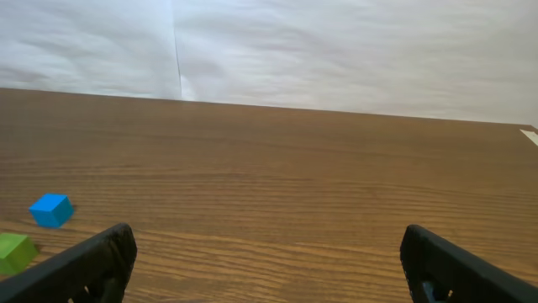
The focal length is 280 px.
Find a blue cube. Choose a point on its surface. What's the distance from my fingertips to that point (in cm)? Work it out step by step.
Where the fingertips would meet: at (268, 239), depth ≈ 9.9 cm
Blue cube: at (51, 210), depth ≈ 30.1 cm
Ahead = object depth - fingertip depth = 30.1 - 9.9 = 20.2 cm
Right of the fingertips ≈ -23.9 cm
Down from the fingertips ≈ 3.2 cm
Straight-line distance = sqrt(ahead^2 + right^2 + down^2) = sqrt(20.2^2 + (-23.9)^2 + 3.2^2) = 31.5 cm
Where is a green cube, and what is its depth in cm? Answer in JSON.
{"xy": [18, 248], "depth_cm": 25.7}
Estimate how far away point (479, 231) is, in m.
0.340
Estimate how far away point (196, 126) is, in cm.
53.6
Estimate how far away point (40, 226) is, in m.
0.313
